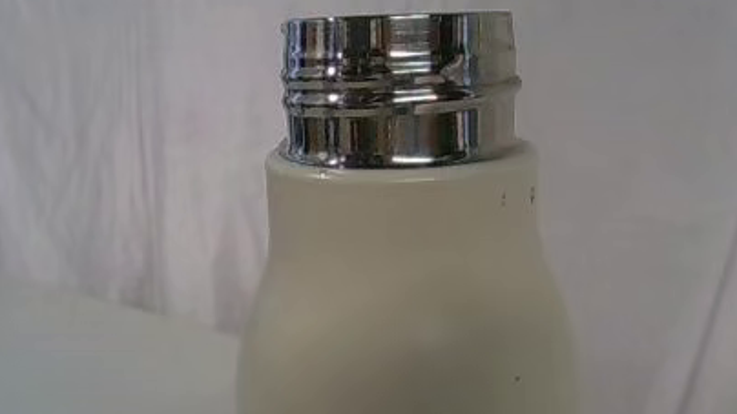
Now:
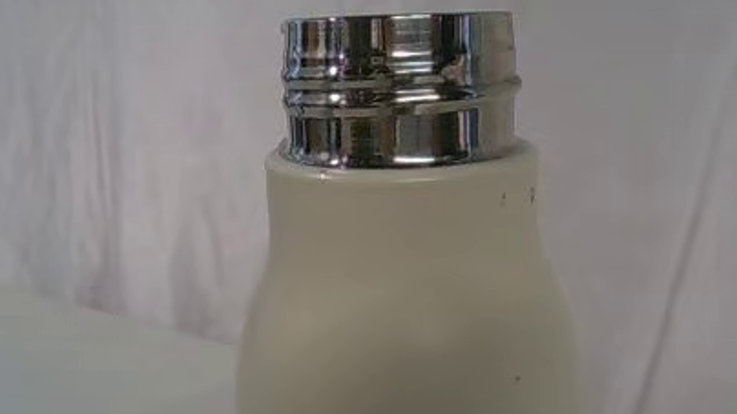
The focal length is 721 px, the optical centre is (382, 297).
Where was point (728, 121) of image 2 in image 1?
out of view
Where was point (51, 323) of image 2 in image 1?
[99, 324]
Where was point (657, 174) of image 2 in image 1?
[701, 178]
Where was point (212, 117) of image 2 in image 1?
[254, 122]
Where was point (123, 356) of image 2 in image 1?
[170, 357]
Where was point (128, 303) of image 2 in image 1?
[171, 303]
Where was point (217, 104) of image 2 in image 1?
[260, 109]
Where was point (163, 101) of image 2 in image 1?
[206, 106]
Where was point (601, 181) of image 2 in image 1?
[644, 186]
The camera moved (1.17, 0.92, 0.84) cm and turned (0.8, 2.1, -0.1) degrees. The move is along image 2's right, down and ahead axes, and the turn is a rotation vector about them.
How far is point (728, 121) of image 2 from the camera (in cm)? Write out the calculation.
In image 1: out of view, so can't triangulate
Estimated depth ≈ 42.1 cm
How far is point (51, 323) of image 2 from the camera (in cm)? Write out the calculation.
In image 1: (99, 324)
Lens distortion: small
Without the rotation = (99, 324) rotated by (-0.8, -2.1, 0.1) degrees = (68, 334)
Parallax in x = 68 − 51 = 17 px
Pixels from centre = 68 − 382 = -314 px
Depth = (focal length × move right − pixels from centre × move ahead) ÷ parallax = (721 × 1.17 − (-314) × 0.84) ÷ 17 = (843.57 − (-263.76)) ÷ 17 = 1107.33 ÷ 17 = 65.1 cm
